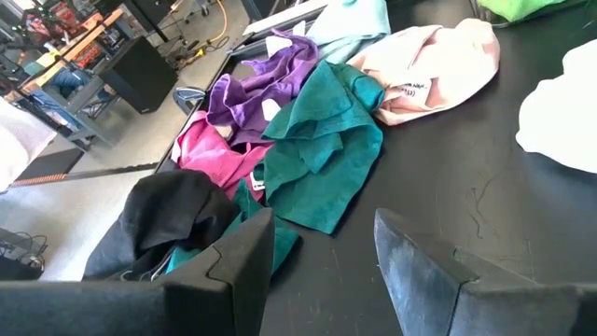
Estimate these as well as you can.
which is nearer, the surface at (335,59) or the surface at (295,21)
Going with the surface at (335,59).
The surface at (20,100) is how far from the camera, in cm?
Looks like 285.7 cm.
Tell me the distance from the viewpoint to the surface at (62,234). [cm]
Somewhere near 260.0 cm.
